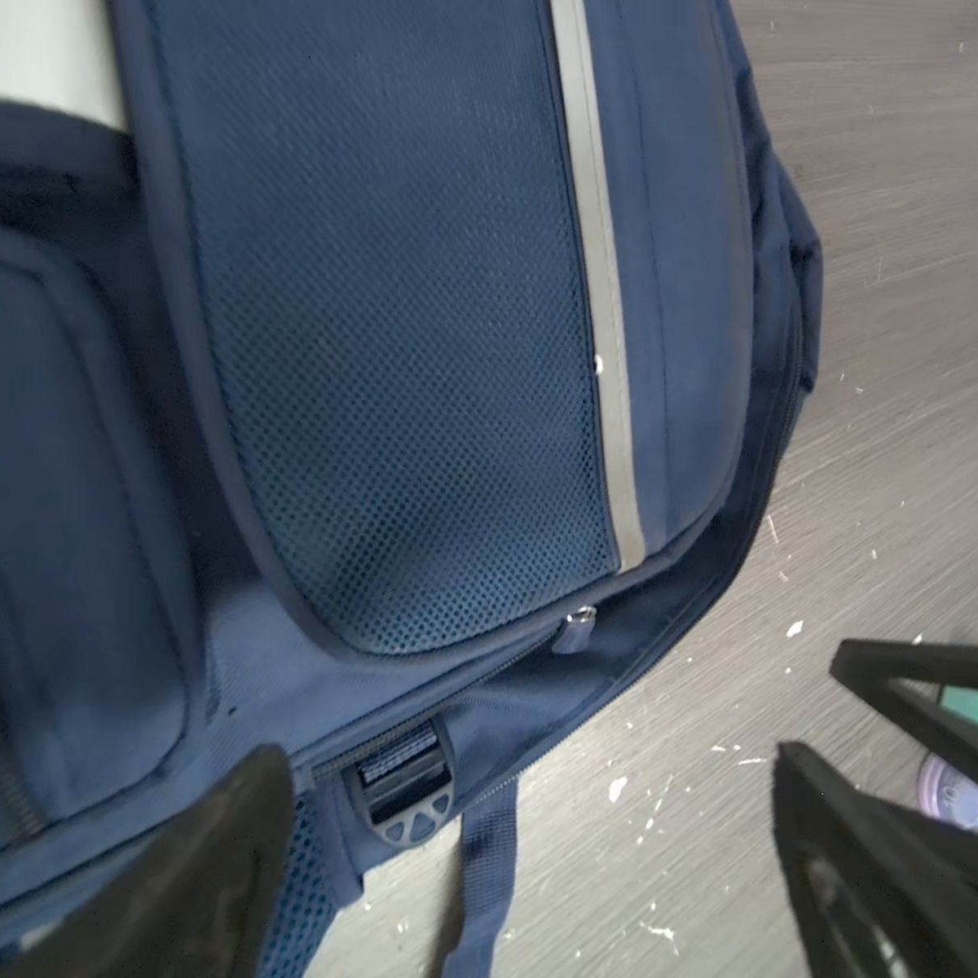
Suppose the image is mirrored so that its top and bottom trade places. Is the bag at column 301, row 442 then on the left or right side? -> left
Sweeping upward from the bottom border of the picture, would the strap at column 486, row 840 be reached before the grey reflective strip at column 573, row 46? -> yes
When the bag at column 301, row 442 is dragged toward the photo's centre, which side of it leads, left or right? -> right
